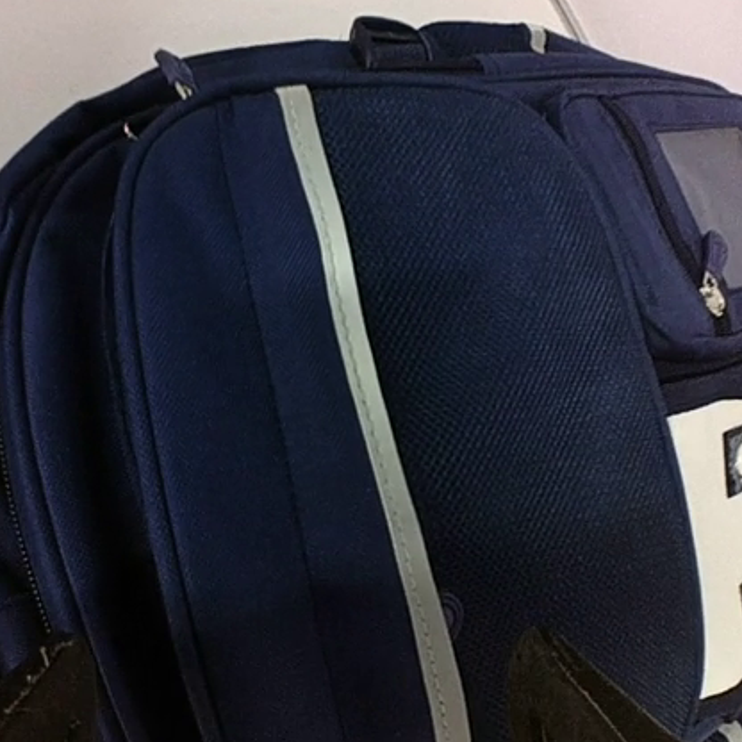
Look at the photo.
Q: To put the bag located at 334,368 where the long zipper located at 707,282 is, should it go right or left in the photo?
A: right
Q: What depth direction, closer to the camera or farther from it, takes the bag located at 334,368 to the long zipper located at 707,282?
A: farther
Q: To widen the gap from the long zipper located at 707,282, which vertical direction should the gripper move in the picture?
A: down
